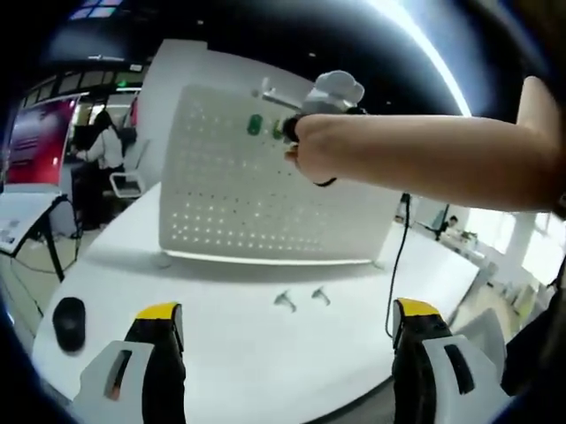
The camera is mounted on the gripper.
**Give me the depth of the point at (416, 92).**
roughly 208 cm

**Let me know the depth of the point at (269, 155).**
roughly 38 cm

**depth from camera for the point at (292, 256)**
roughly 50 cm

